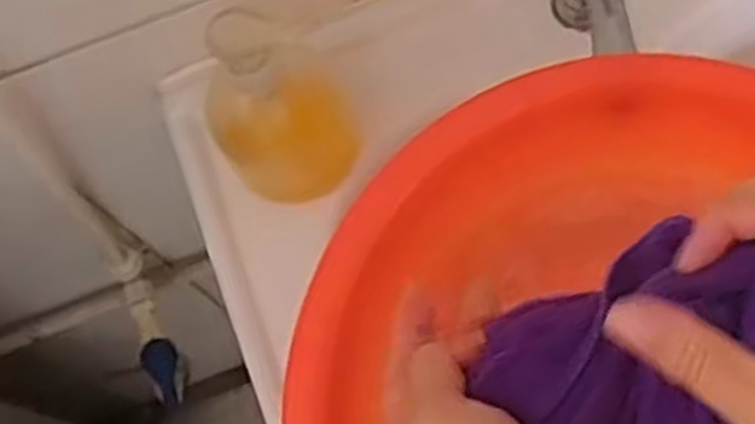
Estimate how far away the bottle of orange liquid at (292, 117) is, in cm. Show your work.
Edge pixels: (209, 20), (332, 192)
Real size ≈ 12.9 cm
Size in pixels = √((332 - 209)² + (192 - 20)²) = 211 px
Focal length ≈ 950 px
Depth = focal length · real size / size in pixels = 950 · 12.9 / 211 = 58.1 cm
